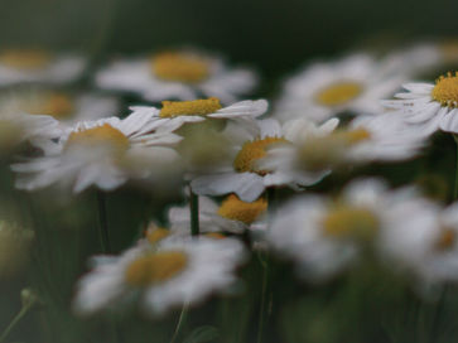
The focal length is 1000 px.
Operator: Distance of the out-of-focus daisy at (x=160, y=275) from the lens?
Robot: 122 millimeters
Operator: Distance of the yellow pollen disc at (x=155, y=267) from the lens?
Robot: 123 millimeters
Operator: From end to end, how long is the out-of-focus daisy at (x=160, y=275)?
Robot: 21 millimeters
